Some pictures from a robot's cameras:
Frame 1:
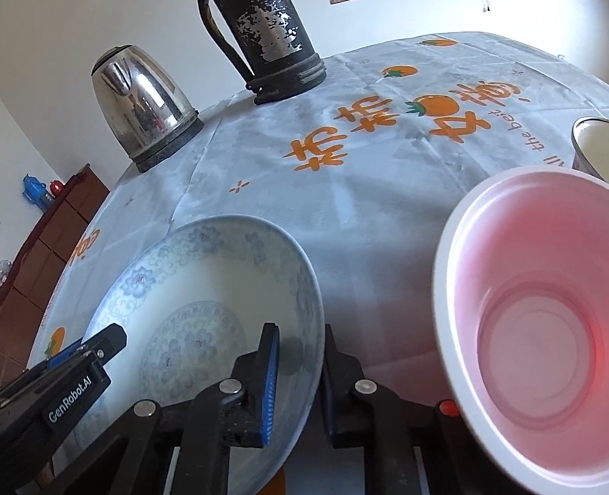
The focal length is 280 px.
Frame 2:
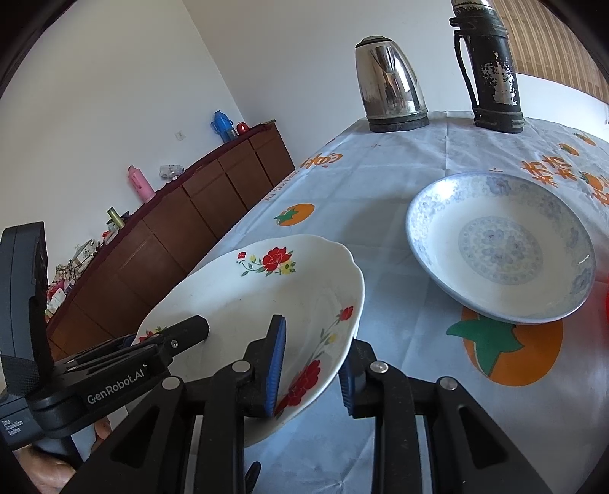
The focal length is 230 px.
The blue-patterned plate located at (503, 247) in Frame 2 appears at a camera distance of 15 cm.
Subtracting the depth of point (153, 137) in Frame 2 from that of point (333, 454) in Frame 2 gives -149 cm.
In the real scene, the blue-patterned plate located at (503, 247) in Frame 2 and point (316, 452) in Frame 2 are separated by 21 cm, point to point.
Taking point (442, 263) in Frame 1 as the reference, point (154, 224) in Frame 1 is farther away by 20 cm.
